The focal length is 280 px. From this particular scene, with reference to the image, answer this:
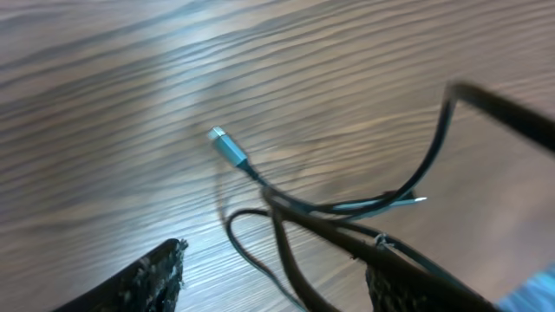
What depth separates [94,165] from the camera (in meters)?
0.194

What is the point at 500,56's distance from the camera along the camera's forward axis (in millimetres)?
339

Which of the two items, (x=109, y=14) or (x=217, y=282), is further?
(x=217, y=282)

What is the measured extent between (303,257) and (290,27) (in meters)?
0.224

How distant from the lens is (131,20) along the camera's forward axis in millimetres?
179

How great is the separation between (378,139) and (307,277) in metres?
0.169

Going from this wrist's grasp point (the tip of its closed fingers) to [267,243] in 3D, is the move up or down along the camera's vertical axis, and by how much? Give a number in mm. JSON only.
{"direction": "down", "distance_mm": 51}

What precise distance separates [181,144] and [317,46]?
0.138m

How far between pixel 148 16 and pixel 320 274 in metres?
0.292

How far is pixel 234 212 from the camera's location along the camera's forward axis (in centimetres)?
24.9

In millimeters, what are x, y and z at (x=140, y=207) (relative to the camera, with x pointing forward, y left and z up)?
(214, 106, -39)

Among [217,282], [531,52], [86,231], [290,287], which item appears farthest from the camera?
[531,52]

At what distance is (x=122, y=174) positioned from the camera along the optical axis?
0.666 feet

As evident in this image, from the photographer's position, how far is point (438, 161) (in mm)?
345

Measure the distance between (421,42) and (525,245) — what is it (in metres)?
0.485

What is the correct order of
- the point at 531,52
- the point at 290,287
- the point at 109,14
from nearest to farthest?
the point at 109,14 → the point at 290,287 → the point at 531,52

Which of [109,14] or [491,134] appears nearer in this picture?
[109,14]

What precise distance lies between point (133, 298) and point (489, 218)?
0.525 meters

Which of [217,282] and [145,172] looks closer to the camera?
[145,172]

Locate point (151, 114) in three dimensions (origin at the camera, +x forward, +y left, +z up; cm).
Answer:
(20.0, 9.0, 3.0)

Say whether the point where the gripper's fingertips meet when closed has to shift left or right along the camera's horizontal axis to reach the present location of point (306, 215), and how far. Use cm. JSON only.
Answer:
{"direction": "right", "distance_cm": 2.9}

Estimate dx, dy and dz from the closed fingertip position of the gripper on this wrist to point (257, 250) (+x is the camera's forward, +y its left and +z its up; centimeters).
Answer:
(17.6, 2.0, -5.7)

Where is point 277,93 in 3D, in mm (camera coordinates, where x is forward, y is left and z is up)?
(234, 0, 53)

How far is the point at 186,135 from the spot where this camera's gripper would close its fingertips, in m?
0.146

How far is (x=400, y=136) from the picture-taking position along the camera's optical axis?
307 millimetres

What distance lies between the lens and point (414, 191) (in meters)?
0.342

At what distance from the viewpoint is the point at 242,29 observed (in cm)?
20.9
